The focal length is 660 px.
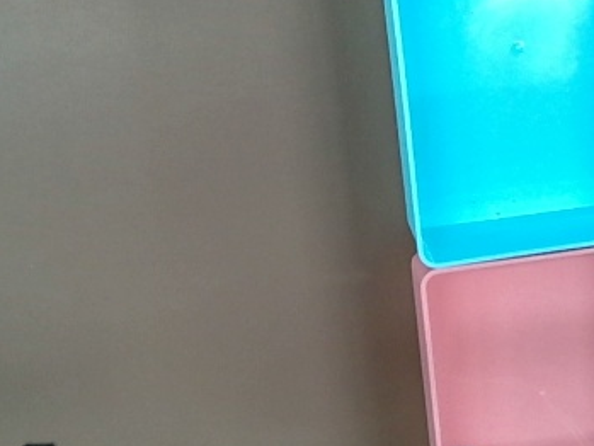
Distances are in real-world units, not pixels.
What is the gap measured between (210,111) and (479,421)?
391mm

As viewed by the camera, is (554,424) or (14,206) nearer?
(14,206)

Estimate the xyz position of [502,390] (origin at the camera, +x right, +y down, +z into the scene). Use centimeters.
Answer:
(19.9, 16.2, 63.3)

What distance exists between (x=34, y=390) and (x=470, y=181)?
0.455 meters

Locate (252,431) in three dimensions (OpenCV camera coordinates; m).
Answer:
(-0.043, 0.202, 0.637)

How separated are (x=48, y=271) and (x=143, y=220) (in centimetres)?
10.2

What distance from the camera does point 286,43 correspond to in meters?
0.572

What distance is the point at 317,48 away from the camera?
57.3 centimetres

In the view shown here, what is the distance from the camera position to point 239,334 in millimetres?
619

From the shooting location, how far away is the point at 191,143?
1.925ft

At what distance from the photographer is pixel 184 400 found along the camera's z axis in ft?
2.069

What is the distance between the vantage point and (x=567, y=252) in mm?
506

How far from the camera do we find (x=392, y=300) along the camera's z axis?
0.614 m

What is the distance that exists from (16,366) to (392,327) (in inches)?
14.10

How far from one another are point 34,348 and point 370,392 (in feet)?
1.052

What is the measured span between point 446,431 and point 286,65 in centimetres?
38.1

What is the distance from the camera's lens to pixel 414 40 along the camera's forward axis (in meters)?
0.574

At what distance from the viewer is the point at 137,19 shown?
567mm

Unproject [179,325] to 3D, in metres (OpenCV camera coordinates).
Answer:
(-0.110, 0.096, 0.617)

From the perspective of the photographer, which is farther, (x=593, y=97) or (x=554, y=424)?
(x=554, y=424)

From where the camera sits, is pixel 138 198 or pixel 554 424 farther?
pixel 554 424
